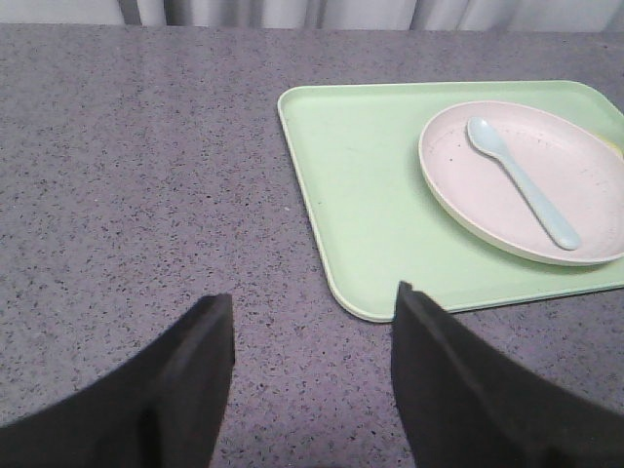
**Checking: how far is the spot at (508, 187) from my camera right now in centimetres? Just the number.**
43.0

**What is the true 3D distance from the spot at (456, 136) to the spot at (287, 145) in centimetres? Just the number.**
16.6

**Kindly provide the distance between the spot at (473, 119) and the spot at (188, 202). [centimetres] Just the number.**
28.5

